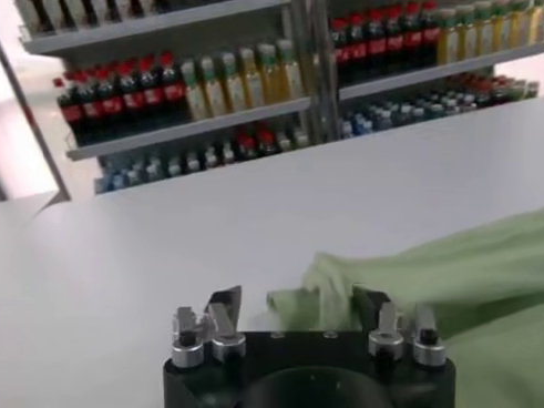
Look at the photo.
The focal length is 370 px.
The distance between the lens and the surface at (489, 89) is 1.46 meters.
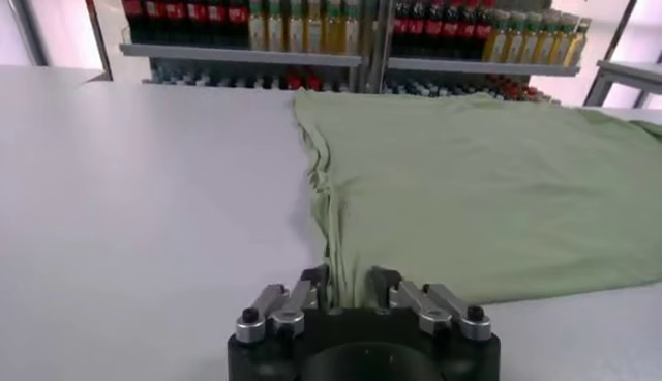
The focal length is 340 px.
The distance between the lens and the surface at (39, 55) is 1.69 meters.
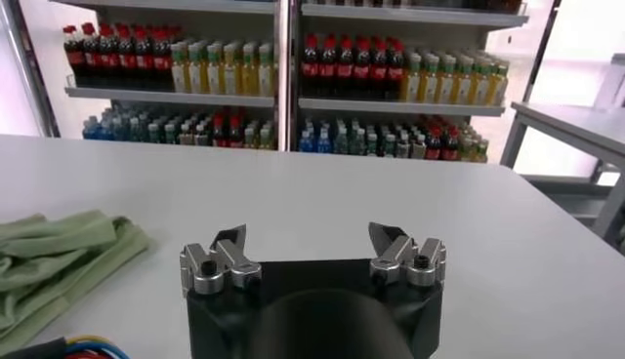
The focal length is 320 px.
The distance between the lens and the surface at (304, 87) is 1.36 meters.
